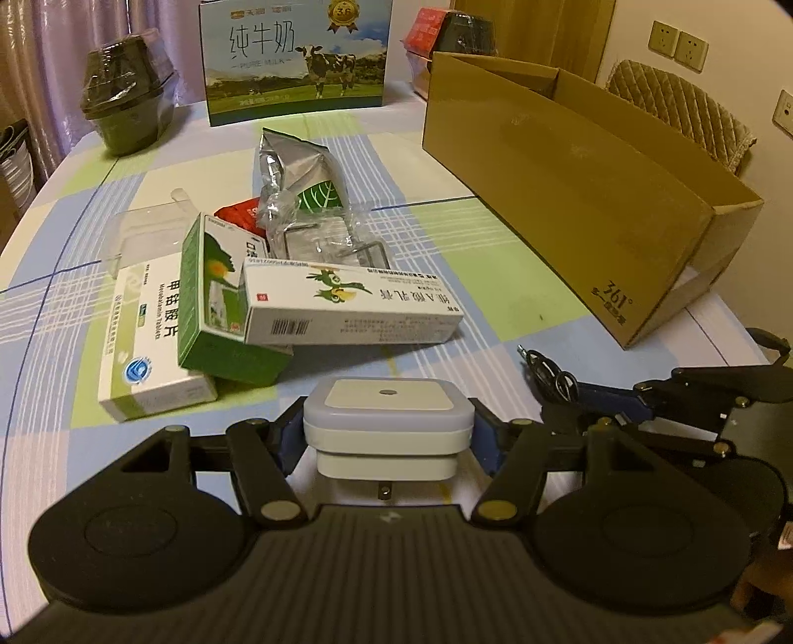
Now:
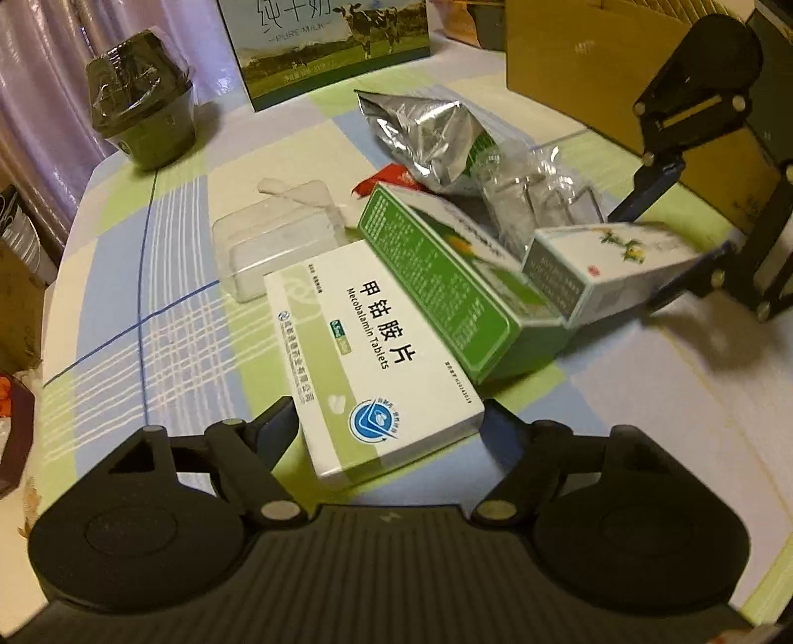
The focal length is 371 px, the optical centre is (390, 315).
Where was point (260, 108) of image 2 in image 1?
[215, 124]
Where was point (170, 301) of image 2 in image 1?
[76, 265]
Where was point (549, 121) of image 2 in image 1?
[441, 185]
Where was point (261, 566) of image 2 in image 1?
on the gripper
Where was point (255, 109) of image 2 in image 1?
[211, 124]
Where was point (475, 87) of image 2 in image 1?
[392, 142]
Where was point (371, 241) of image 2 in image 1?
[183, 254]
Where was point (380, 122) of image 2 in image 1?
[269, 160]
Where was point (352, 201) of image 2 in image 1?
hidden
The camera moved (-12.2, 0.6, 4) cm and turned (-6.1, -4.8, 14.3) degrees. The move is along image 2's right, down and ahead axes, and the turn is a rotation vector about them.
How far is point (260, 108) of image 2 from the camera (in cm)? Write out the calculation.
Same point in image 1: (215, 124)
Lens distortion: too large to triangulate
Estimated depth ≈ 40.6 cm
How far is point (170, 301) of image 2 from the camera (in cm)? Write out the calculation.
Same point in image 1: (76, 265)
Lens distortion: too large to triangulate
Estimated depth ≈ 23.6 cm
